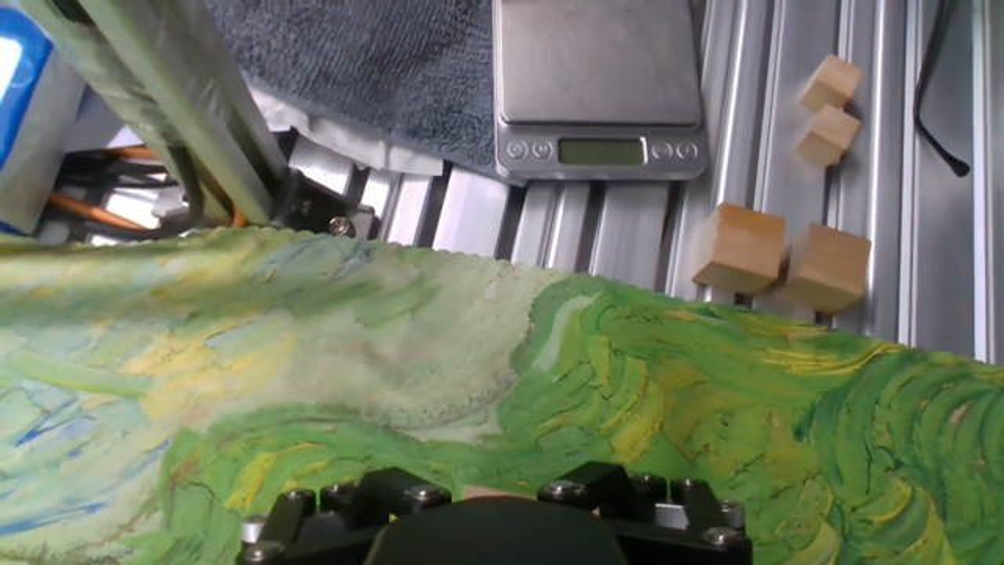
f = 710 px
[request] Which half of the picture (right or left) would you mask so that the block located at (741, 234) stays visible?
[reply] Left.
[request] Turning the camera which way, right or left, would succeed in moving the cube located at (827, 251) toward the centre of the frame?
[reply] Right.
